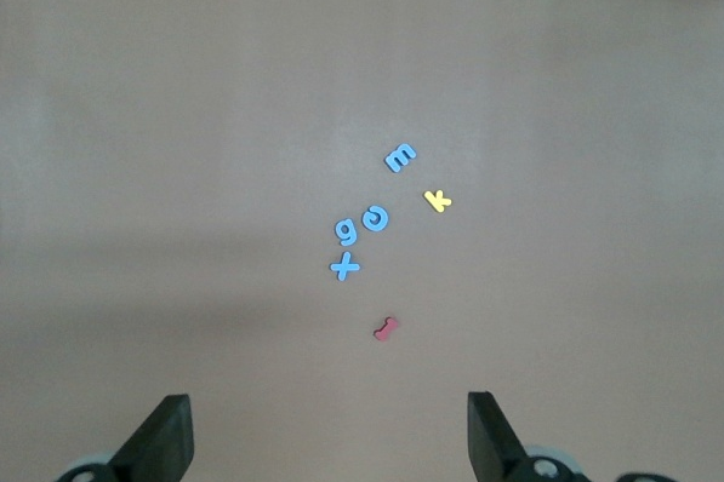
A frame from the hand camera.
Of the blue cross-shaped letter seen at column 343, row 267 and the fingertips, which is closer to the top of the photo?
the blue cross-shaped letter seen at column 343, row 267
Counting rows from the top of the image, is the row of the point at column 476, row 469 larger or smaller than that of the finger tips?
larger
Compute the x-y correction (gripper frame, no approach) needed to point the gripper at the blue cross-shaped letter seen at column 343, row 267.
left by 8 millimetres; down by 40 millimetres
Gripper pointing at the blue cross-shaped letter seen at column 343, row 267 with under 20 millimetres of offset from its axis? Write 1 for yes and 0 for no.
0
